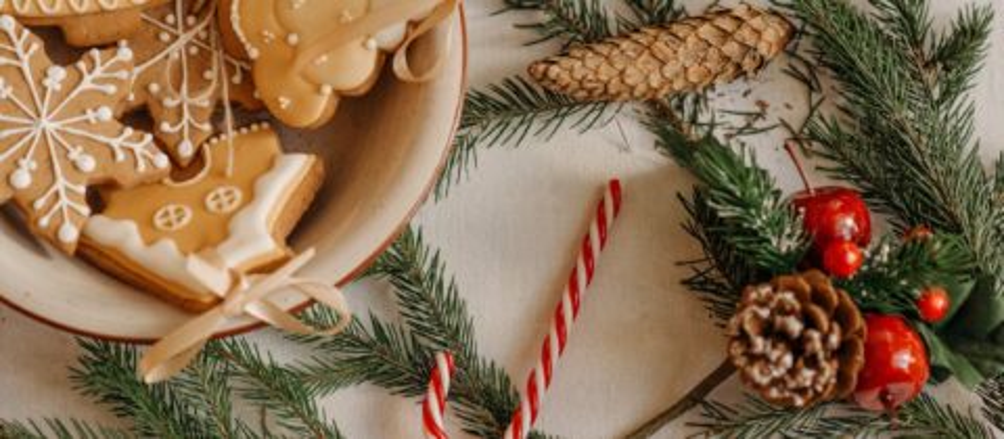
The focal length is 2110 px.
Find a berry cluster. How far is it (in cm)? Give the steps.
Location: (883, 333)
Edge pixels: (789, 145), (913, 398)
Span in pixels = √((913 - 789)² + (398 - 145)²) = 282 px
True span ≈ 11.8 cm
Distance = focal length × true span / span in pixels = 2110 × 11.8 / 282 = 88.3 cm
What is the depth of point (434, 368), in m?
0.93
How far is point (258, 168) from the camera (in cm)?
88.8
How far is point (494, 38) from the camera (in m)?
0.95
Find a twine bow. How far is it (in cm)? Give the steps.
Location: (243, 306)
Edge pixels: (141, 360), (335, 287)
Span in pixels = √((335 - 141)² + (360 - 287)²) = 207 px
True span ≈ 8.3 cm
Distance = focal length × true span / span in pixels = 2110 × 8.3 / 207 = 84.6 cm
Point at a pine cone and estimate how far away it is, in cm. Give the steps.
Location: (797, 339)
Edge pixels: (739, 306), (856, 375)
Span in pixels = √((856 - 739)² + (375 - 306)²) = 136 px
True span ≈ 5.6 cm
Distance = focal length × true span / span in pixels = 2110 × 5.6 / 136 = 86.9 cm
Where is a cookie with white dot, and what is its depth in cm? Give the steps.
Location: (206, 220)
Edge pixels: (103, 268), (321, 164)
Span in pixels = √((321 - 103)² + (268 - 164)²) = 242 px
True span ≈ 10.0 cm
Distance = focal length × true span / span in pixels = 2110 × 10.0 / 242 = 87.2 cm
